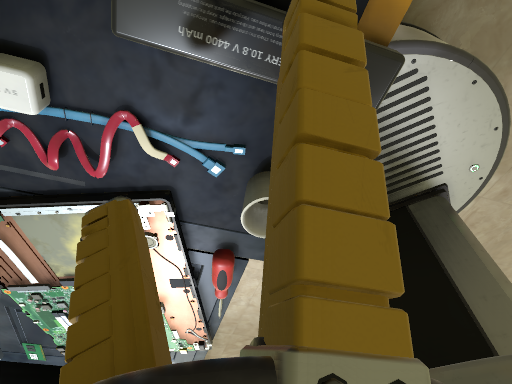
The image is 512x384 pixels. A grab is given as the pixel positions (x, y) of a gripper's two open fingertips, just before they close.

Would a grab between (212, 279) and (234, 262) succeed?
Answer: No

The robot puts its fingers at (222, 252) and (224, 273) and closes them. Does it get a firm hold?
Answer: No

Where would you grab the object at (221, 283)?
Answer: [[204, 270], [241, 271]]

